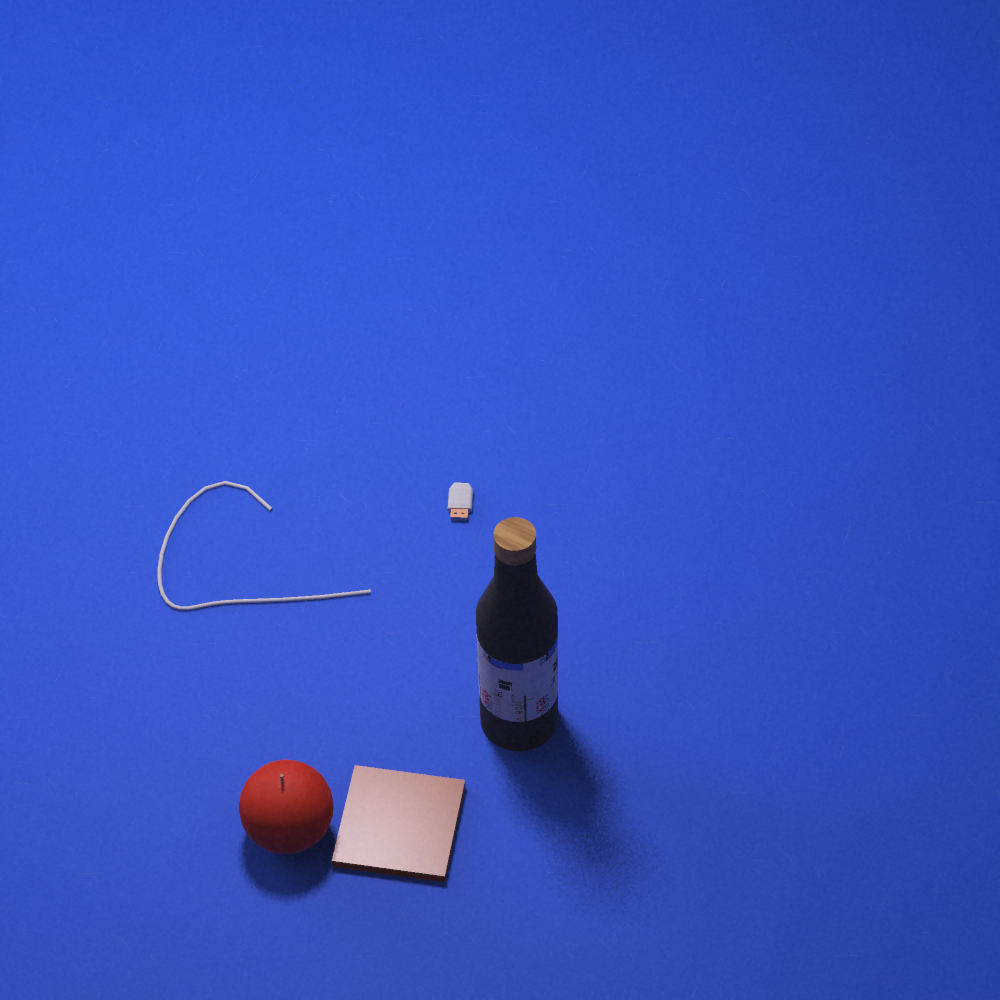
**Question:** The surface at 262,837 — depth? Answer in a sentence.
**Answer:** The image puts the surface at 262,837 at a depth of 2.00 m.

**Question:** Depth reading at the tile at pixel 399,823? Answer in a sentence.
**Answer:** Relative to the camera, the tile at pixel 399,823 sits at a depth of 2.05 m.

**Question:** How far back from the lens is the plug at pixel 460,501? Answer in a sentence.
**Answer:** The image puts the plug at pixel 460,501 at a depth of 2.24 m.

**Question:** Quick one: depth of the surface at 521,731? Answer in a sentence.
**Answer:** From the viewpoint of this photo, the surface at 521,731 is 2.07 m away.

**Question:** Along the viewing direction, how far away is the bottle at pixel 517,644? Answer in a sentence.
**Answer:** The z-distance from the camera to the bottle at pixel 517,644 is 1.99 m.

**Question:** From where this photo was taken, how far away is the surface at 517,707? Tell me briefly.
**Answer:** The surface at 517,707 sits 2.05 m from the camera.

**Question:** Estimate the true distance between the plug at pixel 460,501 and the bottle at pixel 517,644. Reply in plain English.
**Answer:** Straight-line distance, the plug at pixel 460,501 to the bottle at pixel 517,644: 0.28 m.

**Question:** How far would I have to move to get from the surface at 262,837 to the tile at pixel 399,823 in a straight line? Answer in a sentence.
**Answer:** The distance from the surface at 262,837 to the tile at pixel 399,823 is 0.11 m.

